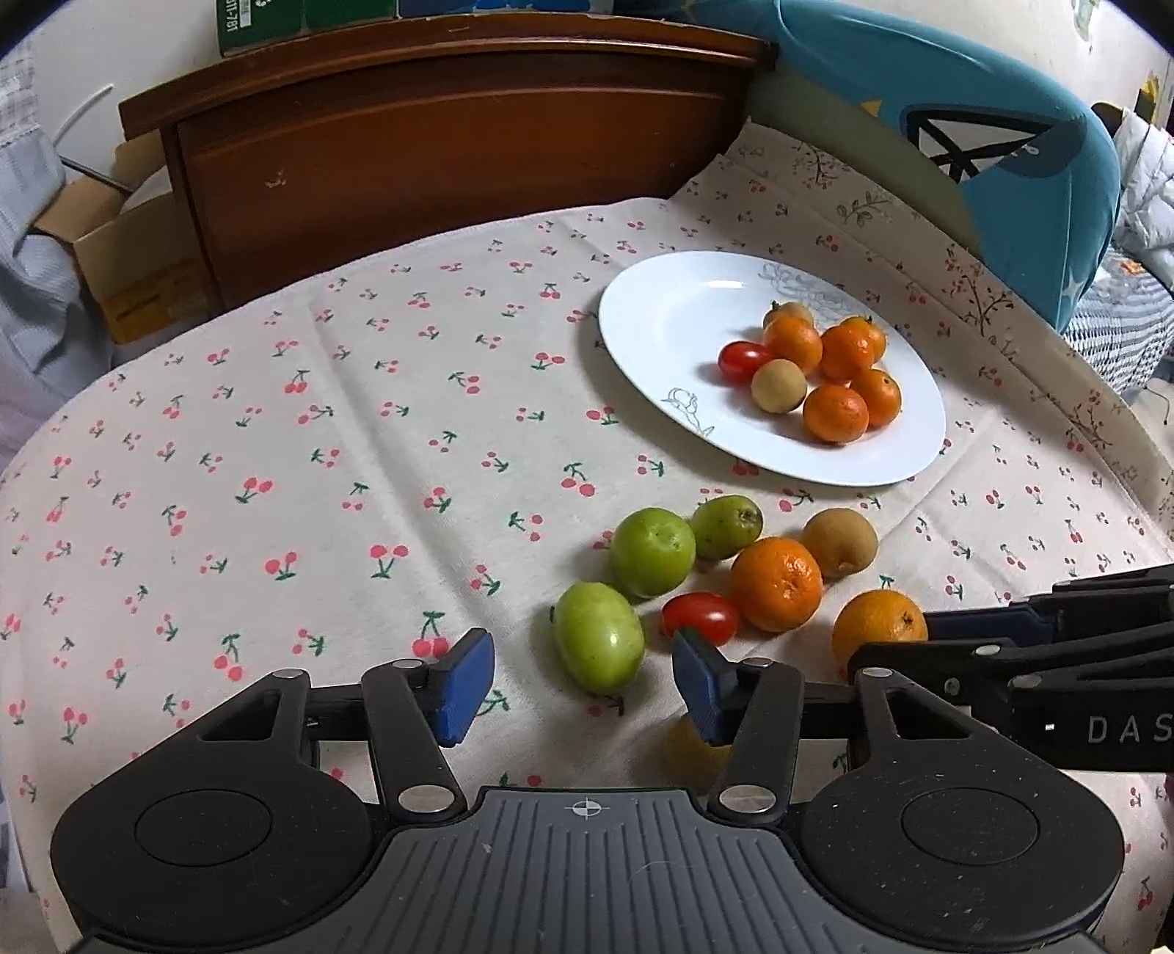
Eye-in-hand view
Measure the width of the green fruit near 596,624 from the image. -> Probably around 1.0in.
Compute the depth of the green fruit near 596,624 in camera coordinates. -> The green fruit near 596,624 sits about 6.3in away.
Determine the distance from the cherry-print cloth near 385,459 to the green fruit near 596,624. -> About 4.7in apart.
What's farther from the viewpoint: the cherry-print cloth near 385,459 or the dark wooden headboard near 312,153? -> The dark wooden headboard is further away.
